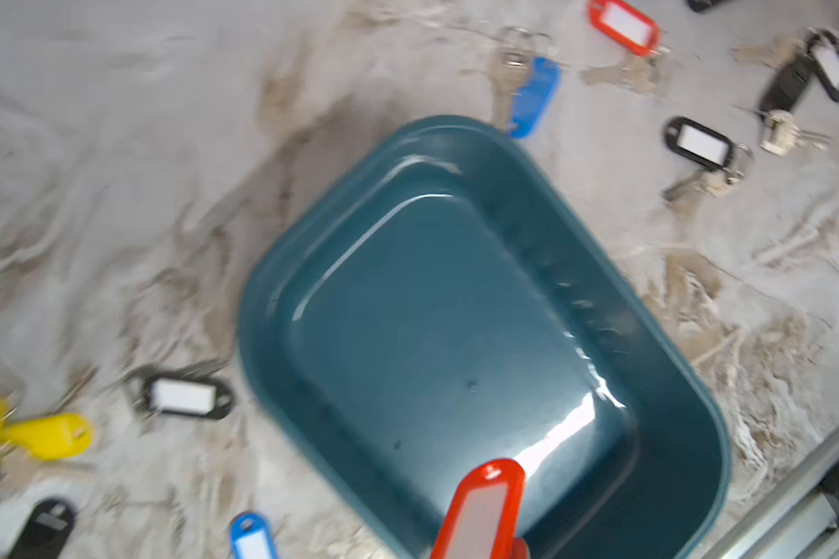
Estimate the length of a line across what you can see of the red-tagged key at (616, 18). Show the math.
Physical size ≈ 4.9 cm
Edges: (589, 0), (656, 46)
Apparent size = √((656 - 589)² + (46 - 0)²) = 81 px
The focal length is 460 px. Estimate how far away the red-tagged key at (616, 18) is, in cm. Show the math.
Distance from the camera = focal length × physical size / apparent size = 460 × 4.9 / 81 = 27.8 cm
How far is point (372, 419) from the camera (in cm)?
26.9
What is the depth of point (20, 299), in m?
0.24
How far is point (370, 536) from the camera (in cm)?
27.6
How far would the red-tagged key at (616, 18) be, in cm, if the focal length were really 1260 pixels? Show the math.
Distance from the camera = focal length × physical size / apparent size = 1260 × 4.9 / 81 = 76.2 cm
